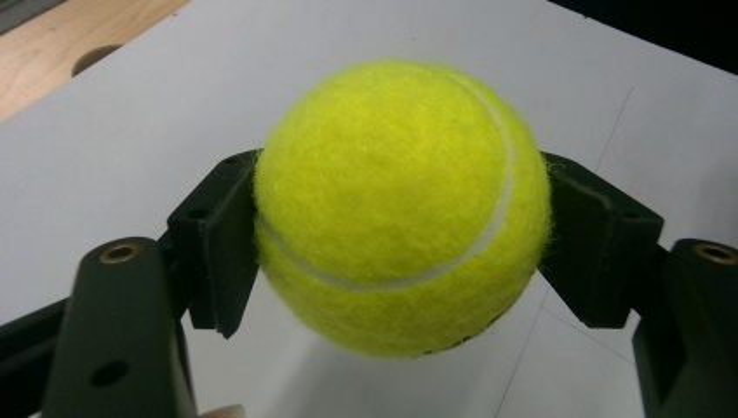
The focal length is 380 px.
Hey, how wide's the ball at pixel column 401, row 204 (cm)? Roughly 6.7 cm
